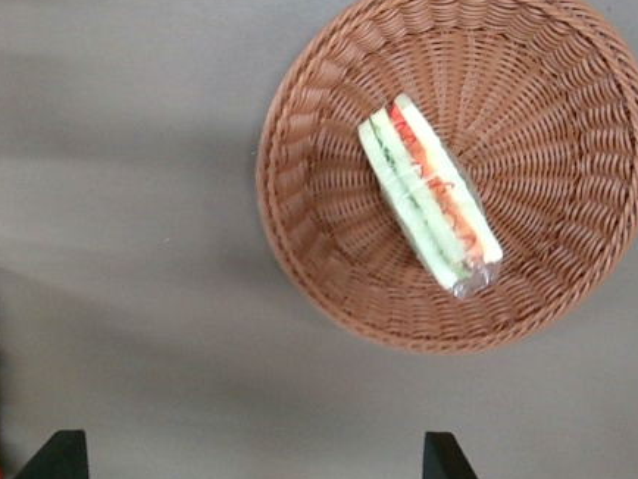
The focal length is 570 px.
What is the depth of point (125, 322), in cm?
54.8
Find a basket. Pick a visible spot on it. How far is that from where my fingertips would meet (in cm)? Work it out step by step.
Where the fingertips would meet: pixel (260, 440), depth ~ 16.3 cm
Basket: pixel (563, 90), depth ~ 44.3 cm
Ahead = object depth - fingertip depth = 44.3 - 16.3 = 28.0 cm
Right of the fingertips ~ 21.6 cm
Down from the fingertips ~ -18.3 cm
Straight-line distance = sqrt(ahead**2 + right**2 + down**2) = sqrt(28.0**2 + 21.6**2 + (-18.3)**2) = 39.8 cm
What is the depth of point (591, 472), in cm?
58.1
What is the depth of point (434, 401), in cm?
56.1
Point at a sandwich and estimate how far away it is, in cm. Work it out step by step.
Pixel: (429, 197)
Edge pixels: (379, 110), (482, 289)
Size in the image = sqrt((482 - 379)**2 + (289 - 110)**2) = 207 px
Actual size ~ 15.3 cm
Distance from the camera = focal length * actual size / size in the image = 570 * 15.3 / 207 = 42.1 cm
